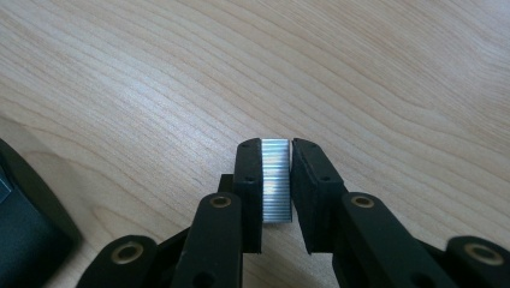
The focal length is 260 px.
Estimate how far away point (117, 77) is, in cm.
12.6
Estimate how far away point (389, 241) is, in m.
0.055
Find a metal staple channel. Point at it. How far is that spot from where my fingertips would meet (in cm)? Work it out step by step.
Where the fingertips would meet: at (275, 159), depth: about 11.2 cm
Metal staple channel: at (277, 211), depth: about 9.1 cm
Forward = object depth - fingertip depth = 9.1 - 11.2 = -2.1 cm
Right of the fingertips: about -0.1 cm
Down from the fingertips: about 1.7 cm
Straight-line distance = sqrt(forward^2 + right^2 + down^2) = sqrt((-2.1)^2 + (-0.1)^2 + 1.7^2) = 2.7 cm
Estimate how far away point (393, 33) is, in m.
0.146
